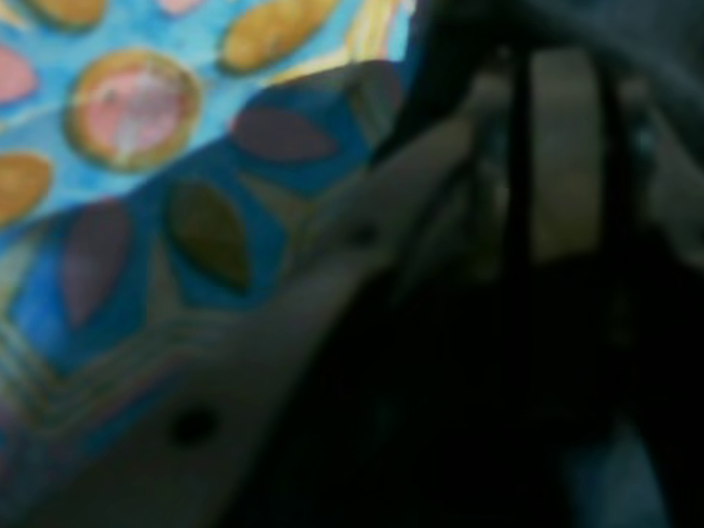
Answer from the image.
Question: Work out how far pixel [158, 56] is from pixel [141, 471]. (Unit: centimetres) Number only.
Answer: 7.2

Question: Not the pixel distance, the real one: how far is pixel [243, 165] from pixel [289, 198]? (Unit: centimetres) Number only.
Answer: 0.9

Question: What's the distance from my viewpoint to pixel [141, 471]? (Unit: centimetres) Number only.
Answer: 6.7

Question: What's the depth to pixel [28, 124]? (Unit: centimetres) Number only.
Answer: 12.1

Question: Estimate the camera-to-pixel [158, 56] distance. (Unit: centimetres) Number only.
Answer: 12.3

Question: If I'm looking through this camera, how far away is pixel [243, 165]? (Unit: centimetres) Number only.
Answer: 13.2

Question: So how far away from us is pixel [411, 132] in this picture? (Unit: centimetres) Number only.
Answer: 13.3

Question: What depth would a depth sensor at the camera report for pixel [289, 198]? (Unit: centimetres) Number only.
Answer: 13.6

